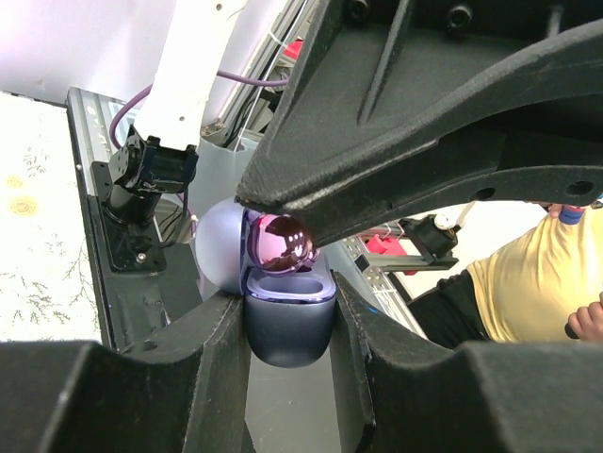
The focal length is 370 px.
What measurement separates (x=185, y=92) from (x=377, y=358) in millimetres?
394

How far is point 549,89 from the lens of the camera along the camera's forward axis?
0.09 metres

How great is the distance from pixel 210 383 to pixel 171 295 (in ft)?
1.42

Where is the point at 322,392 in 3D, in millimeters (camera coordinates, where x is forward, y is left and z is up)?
(506, -39, -223)

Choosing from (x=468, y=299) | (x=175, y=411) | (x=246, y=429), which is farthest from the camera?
(x=468, y=299)

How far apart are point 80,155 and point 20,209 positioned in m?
0.14

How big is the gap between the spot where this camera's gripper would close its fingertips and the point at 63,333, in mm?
331

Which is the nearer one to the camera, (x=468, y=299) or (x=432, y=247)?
(x=432, y=247)

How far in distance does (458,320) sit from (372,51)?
1083mm

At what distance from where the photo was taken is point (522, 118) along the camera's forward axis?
0.363 feet

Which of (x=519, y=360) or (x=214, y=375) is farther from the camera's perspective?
(x=214, y=375)

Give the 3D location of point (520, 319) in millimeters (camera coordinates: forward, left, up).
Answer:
(922, -571, -225)

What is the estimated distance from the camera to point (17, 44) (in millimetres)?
550

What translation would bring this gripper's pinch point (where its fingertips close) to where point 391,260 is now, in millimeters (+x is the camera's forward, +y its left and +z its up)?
(696, -224, -53)

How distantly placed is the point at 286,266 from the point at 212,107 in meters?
0.75

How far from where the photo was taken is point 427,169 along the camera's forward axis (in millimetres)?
112

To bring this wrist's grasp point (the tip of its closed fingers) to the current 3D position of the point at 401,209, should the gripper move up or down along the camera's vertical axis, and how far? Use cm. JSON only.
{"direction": "up", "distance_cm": 2.4}

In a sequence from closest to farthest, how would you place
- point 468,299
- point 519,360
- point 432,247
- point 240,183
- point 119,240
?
point 519,360 < point 240,183 < point 119,240 < point 432,247 < point 468,299

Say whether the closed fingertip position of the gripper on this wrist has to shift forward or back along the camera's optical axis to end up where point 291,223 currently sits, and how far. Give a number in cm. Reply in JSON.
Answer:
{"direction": "back", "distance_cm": 4.0}

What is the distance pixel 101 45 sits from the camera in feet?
1.98

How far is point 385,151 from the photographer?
0.296 ft

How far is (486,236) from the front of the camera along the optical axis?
1530mm

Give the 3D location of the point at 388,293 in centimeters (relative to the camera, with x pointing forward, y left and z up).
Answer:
(78.9, -20.2, -13.6)

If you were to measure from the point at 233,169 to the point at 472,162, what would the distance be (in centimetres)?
68.6

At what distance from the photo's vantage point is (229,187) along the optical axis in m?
0.72

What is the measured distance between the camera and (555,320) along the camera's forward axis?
0.86 m
